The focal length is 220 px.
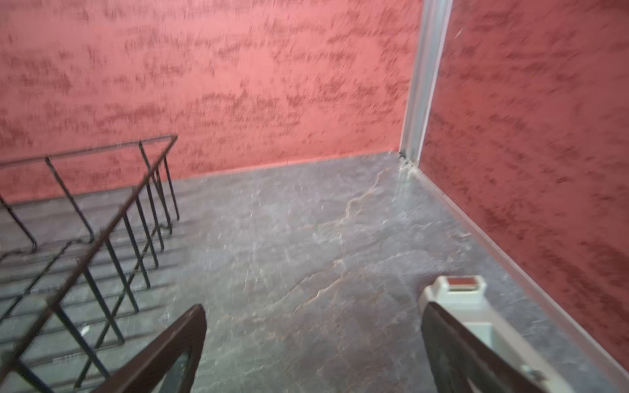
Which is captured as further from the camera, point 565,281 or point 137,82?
point 137,82

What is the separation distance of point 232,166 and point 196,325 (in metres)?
0.429

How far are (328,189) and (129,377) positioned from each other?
13.35 inches

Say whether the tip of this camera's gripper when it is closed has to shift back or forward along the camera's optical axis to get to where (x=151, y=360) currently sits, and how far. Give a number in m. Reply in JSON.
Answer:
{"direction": "back", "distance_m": 0.029}

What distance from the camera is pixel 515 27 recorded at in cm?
26.4

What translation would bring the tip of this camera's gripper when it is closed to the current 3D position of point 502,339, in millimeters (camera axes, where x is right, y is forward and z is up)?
(138, 64, -49)

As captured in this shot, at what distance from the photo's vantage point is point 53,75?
1.169 feet

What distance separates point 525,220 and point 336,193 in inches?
9.96

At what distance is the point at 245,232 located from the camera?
0.317 m

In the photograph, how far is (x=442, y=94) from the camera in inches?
15.81

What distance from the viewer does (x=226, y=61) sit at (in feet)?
1.243

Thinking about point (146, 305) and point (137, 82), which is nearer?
point (146, 305)

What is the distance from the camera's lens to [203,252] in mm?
293

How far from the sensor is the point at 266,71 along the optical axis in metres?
0.395

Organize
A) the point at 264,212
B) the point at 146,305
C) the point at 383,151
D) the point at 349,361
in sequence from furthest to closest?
the point at 383,151
the point at 264,212
the point at 146,305
the point at 349,361

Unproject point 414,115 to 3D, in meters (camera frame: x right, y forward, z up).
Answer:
(0.216, 0.457, 0.148)

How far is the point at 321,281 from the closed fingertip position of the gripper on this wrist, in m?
0.160

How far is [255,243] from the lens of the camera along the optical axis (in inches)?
11.78

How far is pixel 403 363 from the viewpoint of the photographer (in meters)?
0.184

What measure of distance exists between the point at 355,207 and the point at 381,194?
0.055m

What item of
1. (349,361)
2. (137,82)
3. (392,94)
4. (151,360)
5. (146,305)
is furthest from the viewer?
(392,94)

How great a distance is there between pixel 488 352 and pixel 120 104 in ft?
1.784

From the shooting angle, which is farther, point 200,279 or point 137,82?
point 137,82

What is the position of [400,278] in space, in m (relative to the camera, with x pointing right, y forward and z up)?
(0.100, 0.244, -0.089)

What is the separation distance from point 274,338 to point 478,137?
37.9cm

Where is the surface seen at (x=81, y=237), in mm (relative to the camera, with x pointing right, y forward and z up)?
(-348, 333, -65)

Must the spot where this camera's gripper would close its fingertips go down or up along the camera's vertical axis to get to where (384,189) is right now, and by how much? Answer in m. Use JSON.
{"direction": "up", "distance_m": 0.055}
